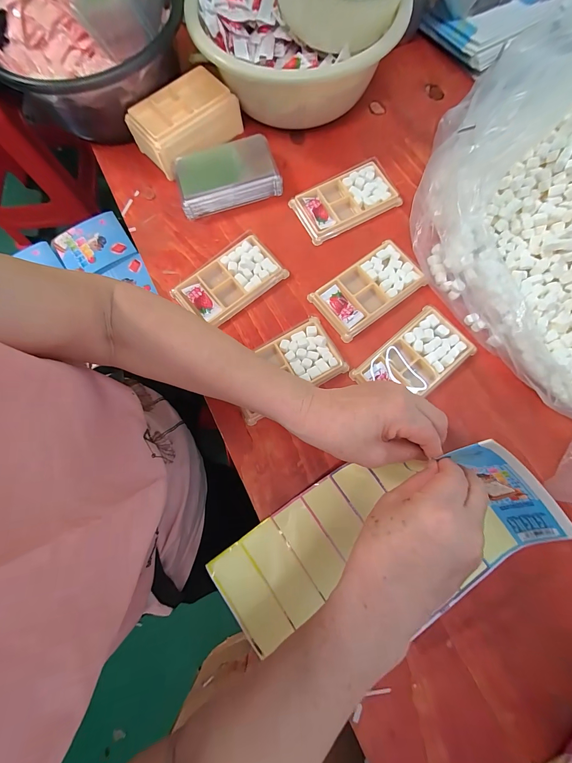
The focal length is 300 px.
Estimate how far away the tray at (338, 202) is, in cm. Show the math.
Edges: (301, 223), (388, 180)
Actual size ≈ 13.5 cm
Size in pixels = √((388 − 301)² + (223 − 180)²) = 97 px
Distance = focal length × actual size ÷ size in pixels = 300 × 13.5 ÷ 97 = 41.8 cm
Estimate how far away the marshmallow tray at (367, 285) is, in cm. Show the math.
Edges: (327, 320), (408, 258)
Actual size ≈ 13.1 cm
Size in pixels = √((408 − 327)² + (320 − 258)²) = 102 px
Distance = focal length × actual size ÷ size in pixels = 300 × 13.1 ÷ 102 = 38.5 cm
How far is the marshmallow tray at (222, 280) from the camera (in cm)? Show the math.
Edges: (189, 310), (269, 251)
Actual size ≈ 13.1 cm
Size in pixels = √((269 − 189)² + (310 − 251)²) = 99 px
Distance = focal length × actual size ÷ size in pixels = 300 × 13.1 ÷ 99 = 39.7 cm
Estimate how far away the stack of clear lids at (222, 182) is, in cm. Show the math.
Edges: (179, 189), (274, 162)
Actual size ≈ 14.0 cm
Size in pixels = √((274 − 179)² + (189 − 162)²) = 99 px
Distance = focal length × actual size ÷ size in pixels = 300 × 14.0 ÷ 99 = 42.4 cm
